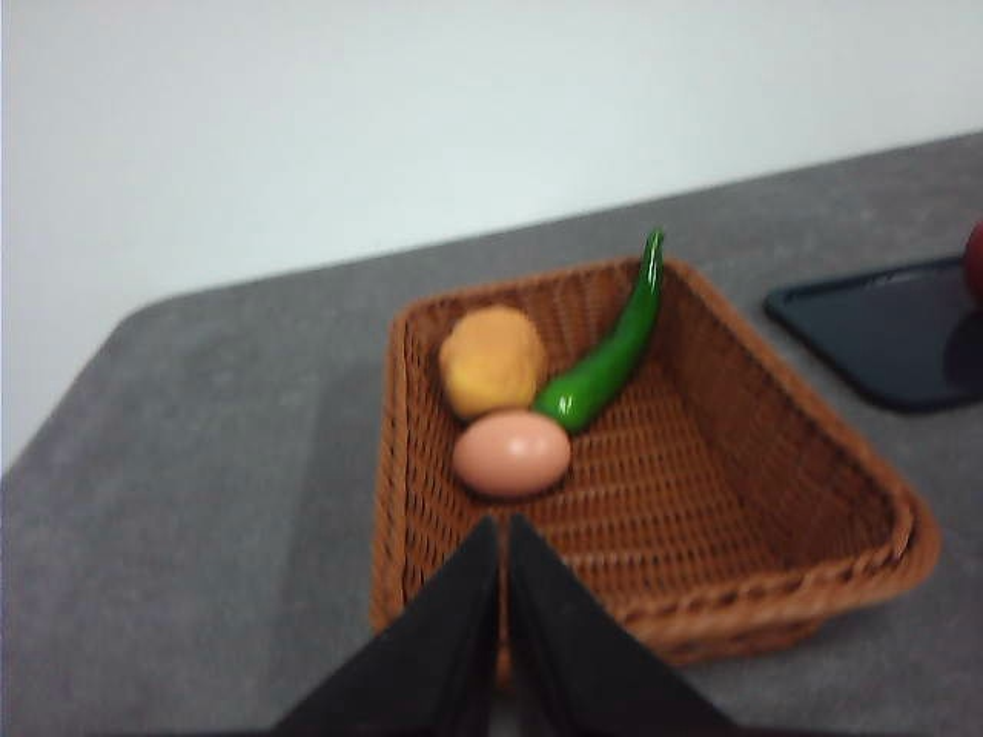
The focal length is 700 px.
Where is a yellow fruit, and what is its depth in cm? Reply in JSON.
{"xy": [493, 353], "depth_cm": 38.3}
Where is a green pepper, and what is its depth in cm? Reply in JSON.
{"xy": [578, 392], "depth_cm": 38.3}
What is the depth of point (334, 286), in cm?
68.9
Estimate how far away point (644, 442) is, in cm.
38.2
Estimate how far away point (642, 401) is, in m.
0.417
